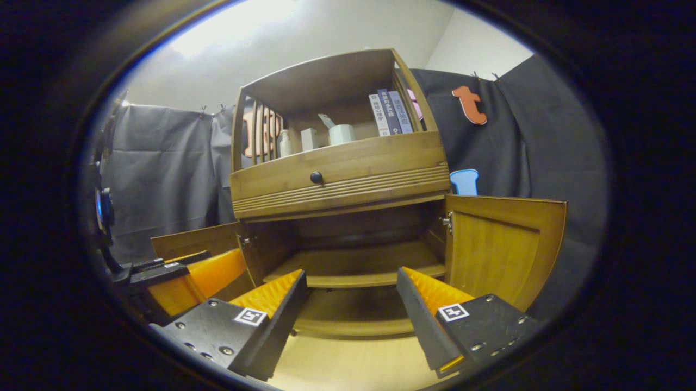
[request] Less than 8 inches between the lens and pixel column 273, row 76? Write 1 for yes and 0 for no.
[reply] 0
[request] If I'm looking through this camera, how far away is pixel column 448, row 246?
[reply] 340 millimetres
